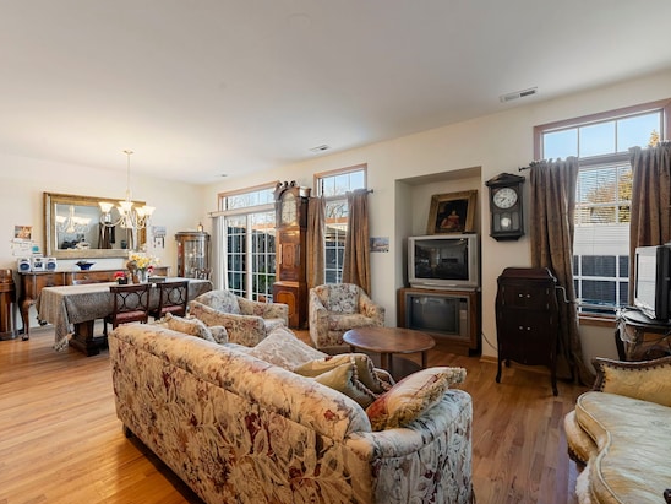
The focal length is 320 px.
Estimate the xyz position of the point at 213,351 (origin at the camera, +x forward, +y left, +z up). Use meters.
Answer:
(1.47, 0.57, -0.46)

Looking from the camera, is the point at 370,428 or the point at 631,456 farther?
the point at 631,456

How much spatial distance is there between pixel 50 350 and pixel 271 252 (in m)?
3.47

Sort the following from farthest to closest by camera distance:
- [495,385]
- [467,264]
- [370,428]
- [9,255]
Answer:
[9,255] > [467,264] > [495,385] > [370,428]

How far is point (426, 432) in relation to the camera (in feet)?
3.64

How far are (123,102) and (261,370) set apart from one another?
131 inches

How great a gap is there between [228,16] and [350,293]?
129 inches

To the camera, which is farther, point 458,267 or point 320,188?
point 320,188

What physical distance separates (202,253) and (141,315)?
9.47 ft

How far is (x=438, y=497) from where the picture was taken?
1.17 meters

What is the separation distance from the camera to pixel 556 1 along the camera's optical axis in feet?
6.72

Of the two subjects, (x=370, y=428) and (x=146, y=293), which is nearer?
(x=370, y=428)

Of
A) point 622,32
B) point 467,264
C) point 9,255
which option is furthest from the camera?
point 9,255

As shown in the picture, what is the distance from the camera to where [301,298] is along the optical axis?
5.15m

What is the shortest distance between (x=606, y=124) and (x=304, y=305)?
4265 millimetres

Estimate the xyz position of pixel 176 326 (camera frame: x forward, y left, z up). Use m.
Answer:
(2.02, 1.02, -0.48)

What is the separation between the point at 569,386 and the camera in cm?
312

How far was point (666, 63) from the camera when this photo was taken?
2808 millimetres

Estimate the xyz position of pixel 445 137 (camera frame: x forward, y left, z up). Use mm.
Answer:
(4065, -1348, 1415)

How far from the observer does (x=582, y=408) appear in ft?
5.55

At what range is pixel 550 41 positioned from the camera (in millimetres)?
2432

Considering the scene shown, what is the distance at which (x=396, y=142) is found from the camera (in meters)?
4.48

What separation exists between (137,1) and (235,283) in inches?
216
